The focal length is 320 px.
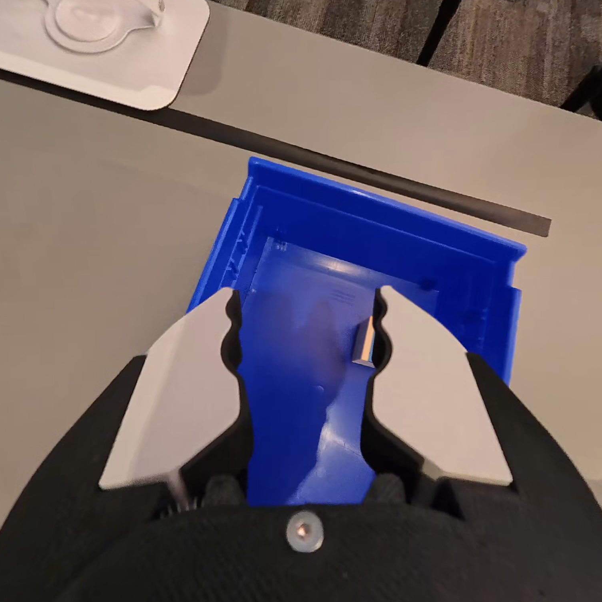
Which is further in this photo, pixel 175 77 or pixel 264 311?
pixel 175 77

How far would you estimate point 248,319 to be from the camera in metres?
0.305

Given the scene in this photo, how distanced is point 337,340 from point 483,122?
31.9cm

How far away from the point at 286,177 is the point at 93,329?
0.720 feet

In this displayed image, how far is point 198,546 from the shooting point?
48 mm

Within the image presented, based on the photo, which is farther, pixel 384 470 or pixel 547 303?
pixel 547 303

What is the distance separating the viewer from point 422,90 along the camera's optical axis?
385 mm

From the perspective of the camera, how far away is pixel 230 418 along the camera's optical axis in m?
0.073

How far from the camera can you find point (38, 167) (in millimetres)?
328

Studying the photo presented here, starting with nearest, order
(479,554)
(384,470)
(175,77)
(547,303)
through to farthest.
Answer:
(479,554) → (384,470) → (547,303) → (175,77)

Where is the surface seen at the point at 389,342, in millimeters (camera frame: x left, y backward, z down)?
(-27, -96, 13)

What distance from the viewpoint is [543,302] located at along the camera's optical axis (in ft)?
1.093

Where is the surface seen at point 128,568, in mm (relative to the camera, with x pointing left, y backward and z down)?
(25, -46, 39)

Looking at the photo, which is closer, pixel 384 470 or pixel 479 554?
pixel 479 554

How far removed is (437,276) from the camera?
30.2cm

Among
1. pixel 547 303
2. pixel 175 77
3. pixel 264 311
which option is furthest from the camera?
pixel 175 77

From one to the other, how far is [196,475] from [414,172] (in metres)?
0.374

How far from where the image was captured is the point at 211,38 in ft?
1.244

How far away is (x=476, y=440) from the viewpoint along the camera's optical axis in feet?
0.217

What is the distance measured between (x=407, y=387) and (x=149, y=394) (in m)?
0.064

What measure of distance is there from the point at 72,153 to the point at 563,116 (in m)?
0.563

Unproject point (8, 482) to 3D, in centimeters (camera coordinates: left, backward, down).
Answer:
(23.5, -26.4, 14.8)

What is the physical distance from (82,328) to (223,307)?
0.814 feet
